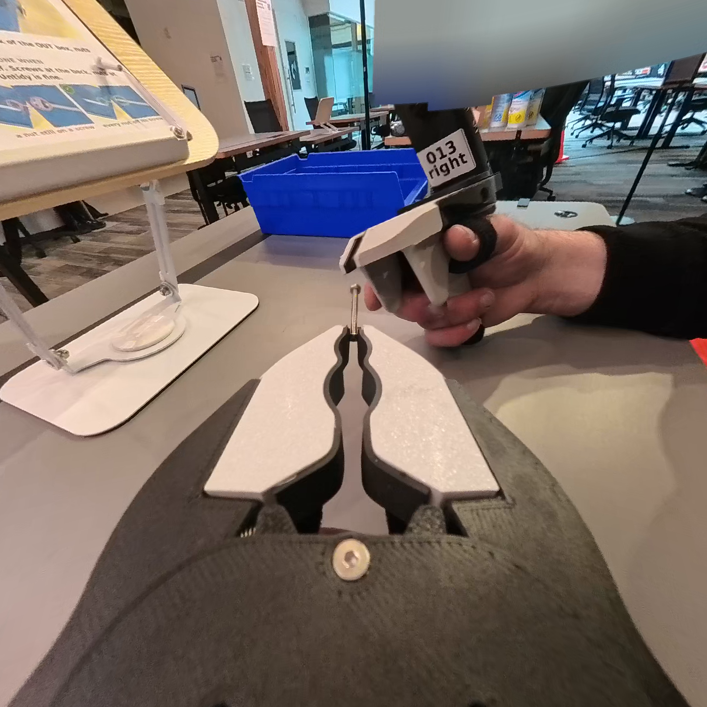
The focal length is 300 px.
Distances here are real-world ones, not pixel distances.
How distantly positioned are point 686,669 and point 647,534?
2.09 inches

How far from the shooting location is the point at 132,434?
0.236 metres

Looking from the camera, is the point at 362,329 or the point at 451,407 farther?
the point at 362,329

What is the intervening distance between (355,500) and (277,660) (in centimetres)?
15.4

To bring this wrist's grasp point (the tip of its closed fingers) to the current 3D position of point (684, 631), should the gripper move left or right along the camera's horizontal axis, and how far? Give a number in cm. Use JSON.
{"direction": "right", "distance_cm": 14.5}

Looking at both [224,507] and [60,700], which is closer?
[60,700]

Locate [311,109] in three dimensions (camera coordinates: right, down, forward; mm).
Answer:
(-548, -3174, 3854)

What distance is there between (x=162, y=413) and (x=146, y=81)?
0.325m

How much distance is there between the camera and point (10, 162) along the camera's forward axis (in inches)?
7.05

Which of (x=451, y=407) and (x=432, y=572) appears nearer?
(x=432, y=572)

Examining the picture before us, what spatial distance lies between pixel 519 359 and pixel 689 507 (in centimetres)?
13.3

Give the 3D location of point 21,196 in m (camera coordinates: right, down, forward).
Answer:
(-0.217, -0.103, 0.194)

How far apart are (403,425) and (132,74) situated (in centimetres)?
41.4

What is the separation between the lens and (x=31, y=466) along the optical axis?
0.727 ft

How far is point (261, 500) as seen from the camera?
0.062 meters

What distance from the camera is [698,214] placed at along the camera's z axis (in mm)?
2399

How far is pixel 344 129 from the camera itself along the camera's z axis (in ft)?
10.267

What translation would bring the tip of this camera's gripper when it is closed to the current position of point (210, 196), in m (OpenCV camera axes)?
(-1.098, -1.201, 2.139)

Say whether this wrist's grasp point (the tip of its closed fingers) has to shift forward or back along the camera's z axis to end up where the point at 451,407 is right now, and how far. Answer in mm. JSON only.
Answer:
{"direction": "back", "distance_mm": 59}

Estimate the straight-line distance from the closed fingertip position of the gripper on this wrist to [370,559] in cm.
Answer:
10.4

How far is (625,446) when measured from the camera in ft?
0.641

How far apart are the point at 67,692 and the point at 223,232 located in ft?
2.228

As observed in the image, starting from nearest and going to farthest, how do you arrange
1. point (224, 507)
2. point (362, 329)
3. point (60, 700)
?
1. point (60, 700)
2. point (224, 507)
3. point (362, 329)

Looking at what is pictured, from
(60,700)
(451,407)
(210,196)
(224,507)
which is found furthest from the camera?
(210,196)

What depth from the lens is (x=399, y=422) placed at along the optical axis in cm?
7.9

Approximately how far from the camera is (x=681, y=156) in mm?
3618

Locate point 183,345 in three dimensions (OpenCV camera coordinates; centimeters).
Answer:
(-18.1, -0.8, 31.7)
